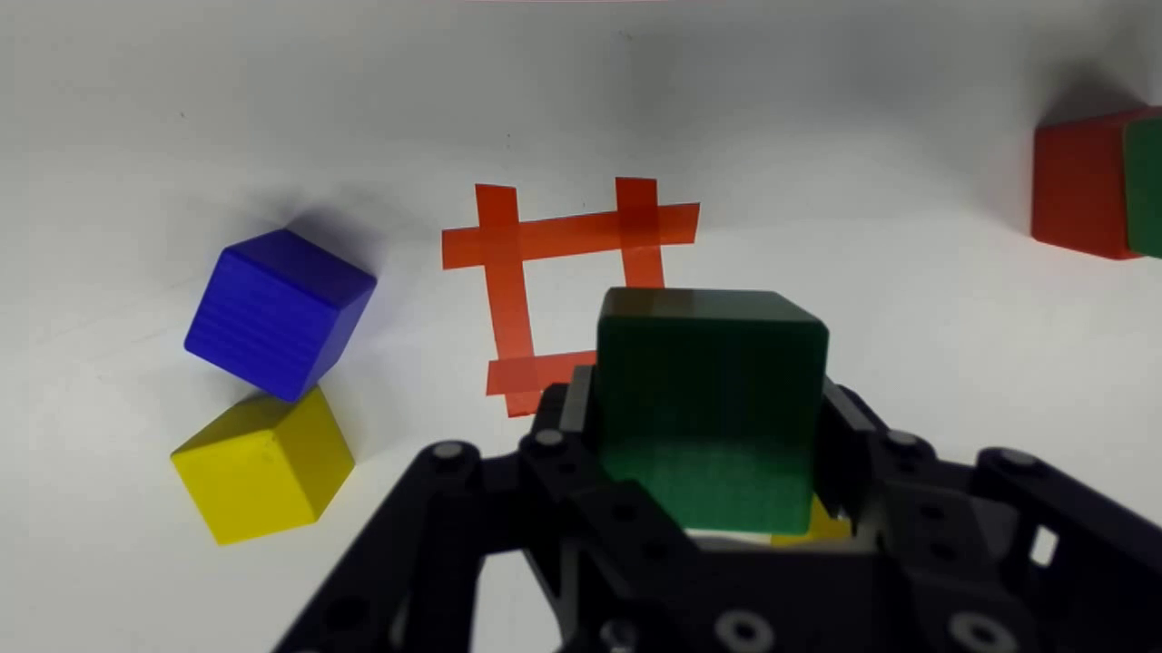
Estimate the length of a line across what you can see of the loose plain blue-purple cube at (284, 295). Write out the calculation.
True size ≈ 6.9 cm
Edges: (243, 379), (312, 241)
Size in the image = √((312 − 243)² + (379 − 241)²) = 154 px
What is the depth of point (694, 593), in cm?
7.6
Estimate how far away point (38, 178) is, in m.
0.285
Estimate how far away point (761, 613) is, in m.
0.074
